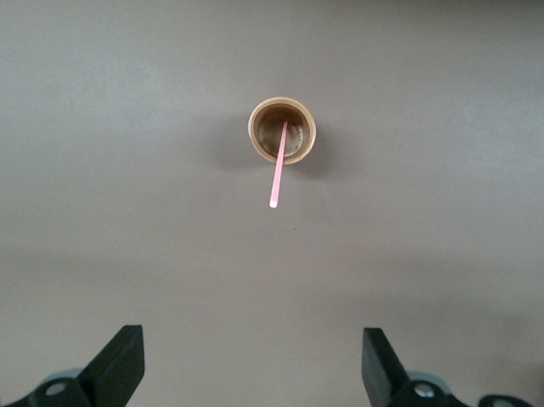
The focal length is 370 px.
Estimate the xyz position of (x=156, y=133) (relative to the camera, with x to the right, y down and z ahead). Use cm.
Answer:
(-18.0, -11.0, 58.3)

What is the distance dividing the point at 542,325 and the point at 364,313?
0.963 feet

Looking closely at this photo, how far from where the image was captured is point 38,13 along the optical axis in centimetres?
56.8

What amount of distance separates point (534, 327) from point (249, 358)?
472 millimetres

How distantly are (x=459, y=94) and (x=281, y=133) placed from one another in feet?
0.912

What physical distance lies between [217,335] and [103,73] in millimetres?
454

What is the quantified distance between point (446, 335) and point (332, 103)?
42.0 centimetres

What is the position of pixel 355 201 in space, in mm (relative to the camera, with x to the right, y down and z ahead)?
(132, -3, 584)

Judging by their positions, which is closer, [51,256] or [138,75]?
[138,75]

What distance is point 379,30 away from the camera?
54.9 centimetres

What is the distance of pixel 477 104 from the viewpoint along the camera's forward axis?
55.7 cm

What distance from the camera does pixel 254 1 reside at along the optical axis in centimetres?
55.2

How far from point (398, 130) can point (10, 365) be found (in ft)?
2.469

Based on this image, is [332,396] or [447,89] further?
[332,396]

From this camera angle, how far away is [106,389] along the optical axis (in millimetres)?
119

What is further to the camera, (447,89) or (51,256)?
(51,256)

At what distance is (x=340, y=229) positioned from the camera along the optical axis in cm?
59.0

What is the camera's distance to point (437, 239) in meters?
0.585

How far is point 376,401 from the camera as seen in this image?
12.7cm

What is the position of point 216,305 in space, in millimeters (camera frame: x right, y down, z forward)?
(-91, 167, 615)

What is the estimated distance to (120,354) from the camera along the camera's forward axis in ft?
0.427
